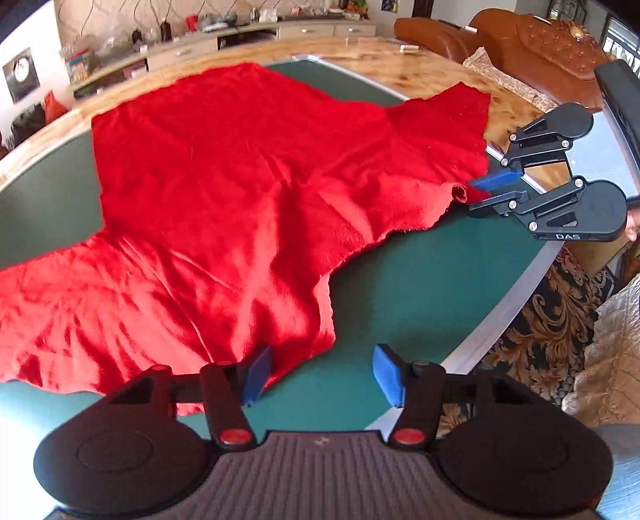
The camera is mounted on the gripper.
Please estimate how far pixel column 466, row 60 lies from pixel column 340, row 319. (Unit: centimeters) ~174.8 cm
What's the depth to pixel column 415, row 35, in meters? About 1.262 m from the camera.
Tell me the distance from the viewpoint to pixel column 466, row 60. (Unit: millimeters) Pixel column 466, row 60 sits about 1163 mm away.
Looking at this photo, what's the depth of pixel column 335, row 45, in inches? It's 26.4 in away.
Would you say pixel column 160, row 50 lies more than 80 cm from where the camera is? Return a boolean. true
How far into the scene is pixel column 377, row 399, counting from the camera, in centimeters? The depth is 16.1 cm.
